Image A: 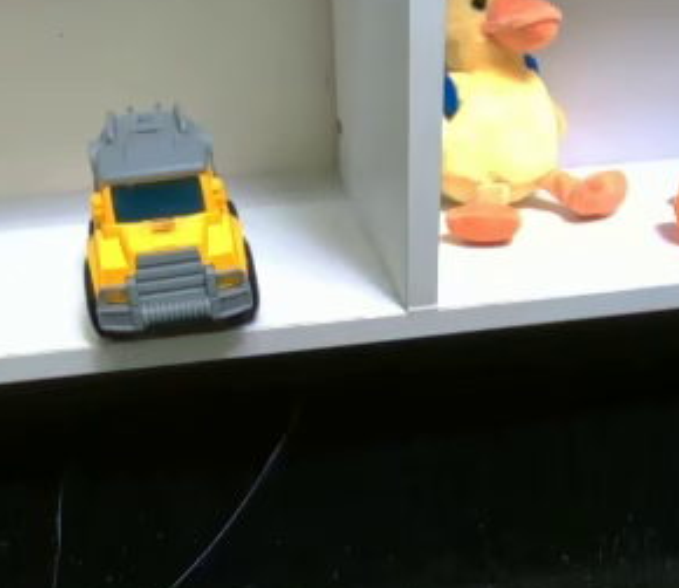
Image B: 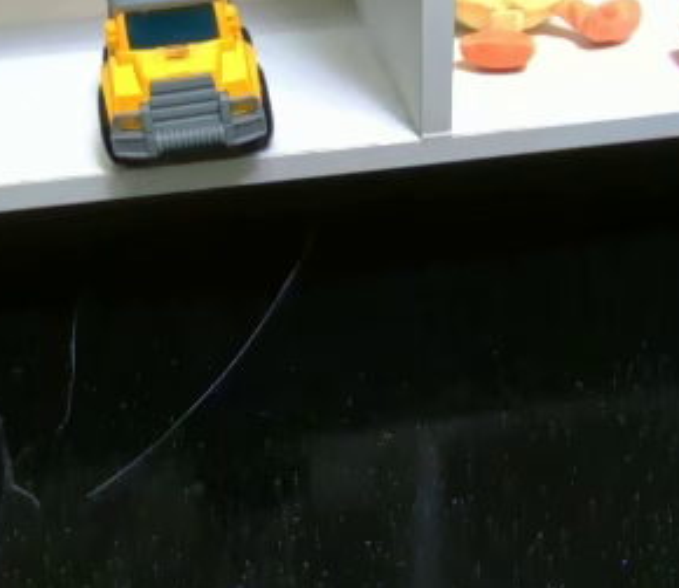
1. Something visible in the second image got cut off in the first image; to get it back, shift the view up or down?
down
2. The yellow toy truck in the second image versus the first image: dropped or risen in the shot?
risen
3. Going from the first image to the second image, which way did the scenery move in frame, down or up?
up
